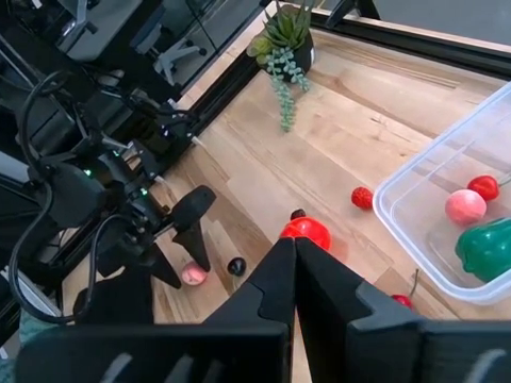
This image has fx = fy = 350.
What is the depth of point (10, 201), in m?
2.951
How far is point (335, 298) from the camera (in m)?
0.067
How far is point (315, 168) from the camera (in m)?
0.481
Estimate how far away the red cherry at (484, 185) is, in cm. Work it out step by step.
Actual size ~ 2.6 cm
Opposite edges: (474, 178), (498, 195)
Size in the image = sqrt((498 - 474)**2 + (195 - 178)**2) = 29 px
Depth = focal length * actual size / size in the image = 350 * 2.6 / 29 = 31.4 cm
